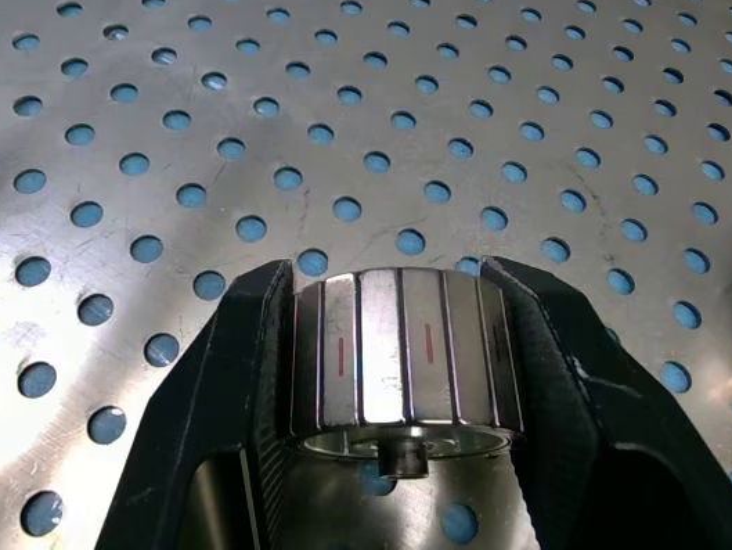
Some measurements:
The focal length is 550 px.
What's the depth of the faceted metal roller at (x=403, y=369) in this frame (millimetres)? The distance between the lens and the faceted metal roller at (x=403, y=369) is 73 mm.
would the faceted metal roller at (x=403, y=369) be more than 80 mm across No.
